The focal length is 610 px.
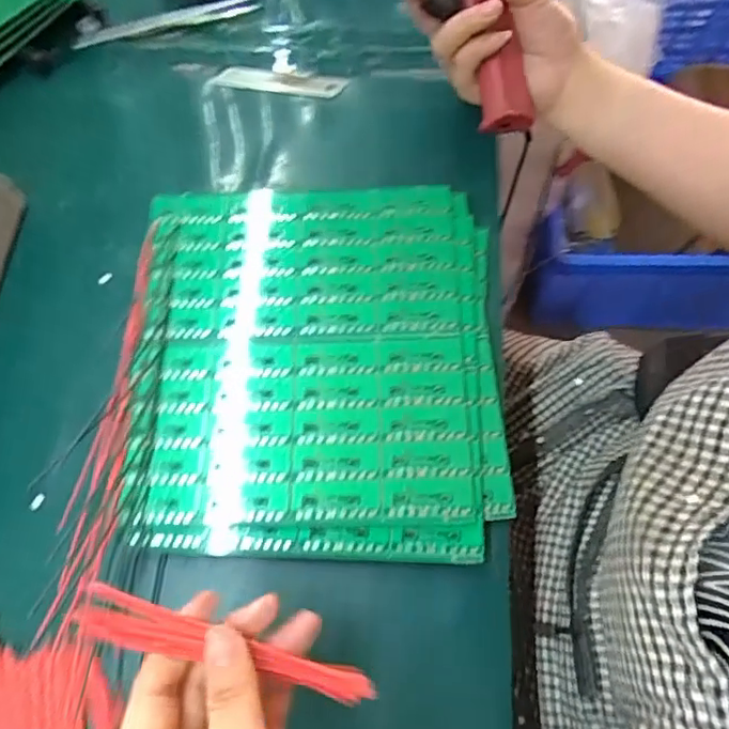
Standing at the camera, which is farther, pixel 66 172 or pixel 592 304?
pixel 592 304

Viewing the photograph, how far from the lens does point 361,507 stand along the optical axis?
1.051ft

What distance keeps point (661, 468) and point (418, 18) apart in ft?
0.997

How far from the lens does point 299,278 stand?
1.222 feet

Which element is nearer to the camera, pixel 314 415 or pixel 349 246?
pixel 314 415

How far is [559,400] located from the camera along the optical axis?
0.467 m

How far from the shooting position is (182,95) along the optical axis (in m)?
0.454

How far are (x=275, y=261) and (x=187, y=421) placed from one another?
0.112 meters

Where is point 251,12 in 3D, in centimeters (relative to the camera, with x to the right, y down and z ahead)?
(-8.9, -27.8, 48.4)

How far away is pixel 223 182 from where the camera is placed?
0.434 meters

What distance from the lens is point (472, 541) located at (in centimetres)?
31.7

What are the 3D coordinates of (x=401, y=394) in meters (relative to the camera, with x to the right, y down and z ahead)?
(0.021, 0.017, 0.343)

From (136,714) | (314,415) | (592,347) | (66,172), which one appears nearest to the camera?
(136,714)

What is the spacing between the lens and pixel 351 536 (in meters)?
0.321

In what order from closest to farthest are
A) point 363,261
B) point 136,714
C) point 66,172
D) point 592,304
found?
point 136,714 < point 363,261 < point 66,172 < point 592,304

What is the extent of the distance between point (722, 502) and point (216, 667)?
8.02 inches

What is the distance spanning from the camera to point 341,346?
0.355 metres

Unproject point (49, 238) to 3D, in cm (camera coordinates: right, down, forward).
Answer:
(-21.3, -8.5, 41.5)

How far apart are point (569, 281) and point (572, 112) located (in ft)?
2.089

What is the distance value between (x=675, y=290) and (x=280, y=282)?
85.1 centimetres

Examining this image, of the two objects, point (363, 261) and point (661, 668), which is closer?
point (661, 668)

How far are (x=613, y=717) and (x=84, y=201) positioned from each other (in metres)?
0.458

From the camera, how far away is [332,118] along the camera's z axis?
452 mm
